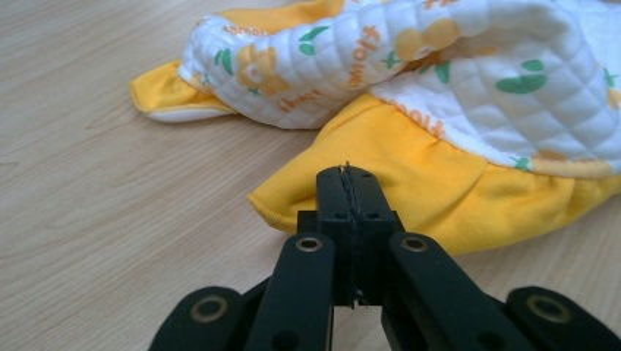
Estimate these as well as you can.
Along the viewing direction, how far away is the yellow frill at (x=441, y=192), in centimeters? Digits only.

11.0

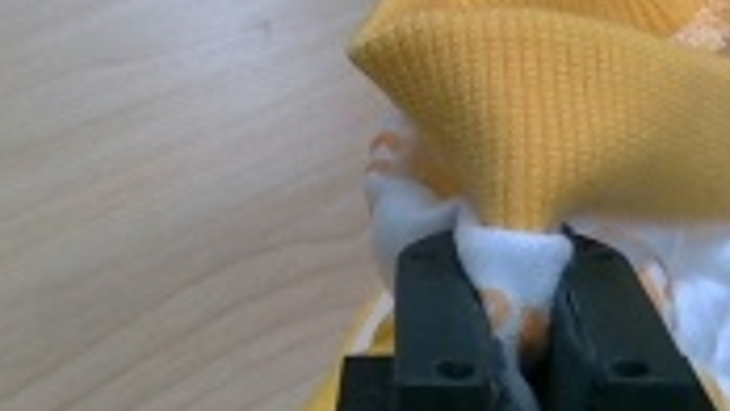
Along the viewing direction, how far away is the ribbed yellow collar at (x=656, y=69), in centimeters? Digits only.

9.2

